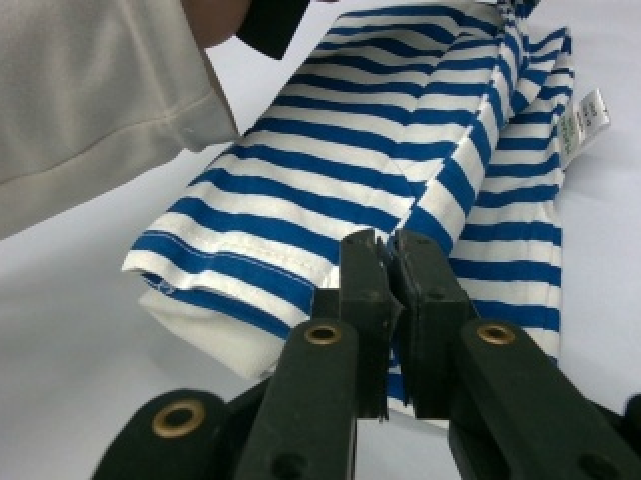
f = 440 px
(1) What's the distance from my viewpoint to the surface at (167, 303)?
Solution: 0.168 m
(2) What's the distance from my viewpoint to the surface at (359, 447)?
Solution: 0.143 m
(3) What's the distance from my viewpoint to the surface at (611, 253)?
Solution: 0.153 m
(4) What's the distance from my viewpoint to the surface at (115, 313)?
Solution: 0.223 m
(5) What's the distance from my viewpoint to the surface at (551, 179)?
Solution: 0.180 m
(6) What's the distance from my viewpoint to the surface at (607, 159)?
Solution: 0.179 m
